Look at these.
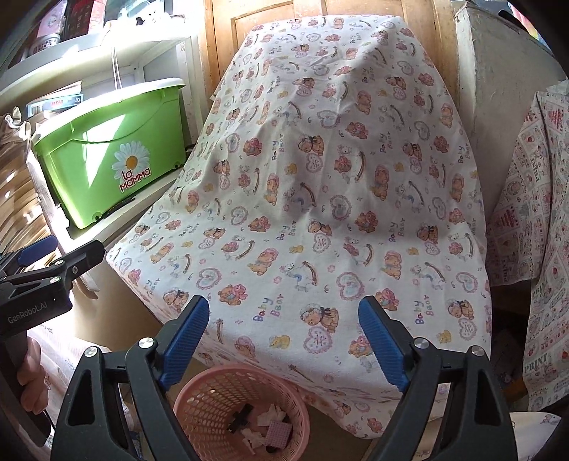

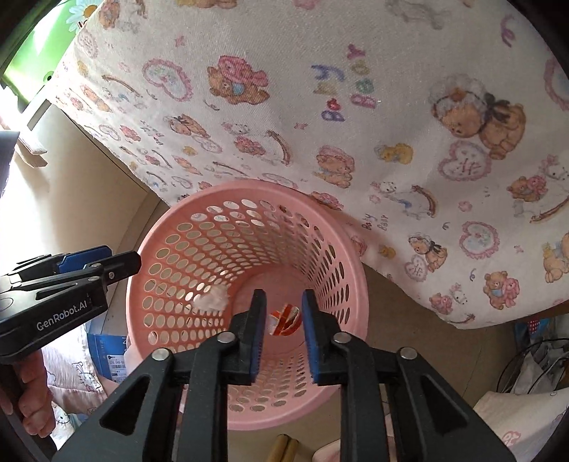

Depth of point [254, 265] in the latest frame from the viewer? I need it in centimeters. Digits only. 38.8
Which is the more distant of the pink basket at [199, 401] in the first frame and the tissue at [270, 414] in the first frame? tissue
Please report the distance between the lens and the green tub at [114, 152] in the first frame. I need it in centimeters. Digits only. 36.7
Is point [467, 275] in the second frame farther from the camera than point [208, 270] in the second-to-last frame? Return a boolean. False
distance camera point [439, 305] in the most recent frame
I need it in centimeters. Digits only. 15.0
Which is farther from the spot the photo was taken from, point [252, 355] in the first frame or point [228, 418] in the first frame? point [228, 418] in the first frame
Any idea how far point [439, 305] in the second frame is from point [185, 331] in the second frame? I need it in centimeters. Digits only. 30.0
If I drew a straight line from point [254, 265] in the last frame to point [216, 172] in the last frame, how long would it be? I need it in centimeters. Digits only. 20.9
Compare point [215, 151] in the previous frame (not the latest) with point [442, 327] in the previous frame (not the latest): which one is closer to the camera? point [442, 327] in the previous frame (not the latest)
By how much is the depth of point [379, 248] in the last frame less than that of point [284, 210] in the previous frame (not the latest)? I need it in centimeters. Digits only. 12.5
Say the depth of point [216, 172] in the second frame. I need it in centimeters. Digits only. 21.7
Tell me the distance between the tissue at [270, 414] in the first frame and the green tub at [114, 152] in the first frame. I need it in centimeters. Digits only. 74.5
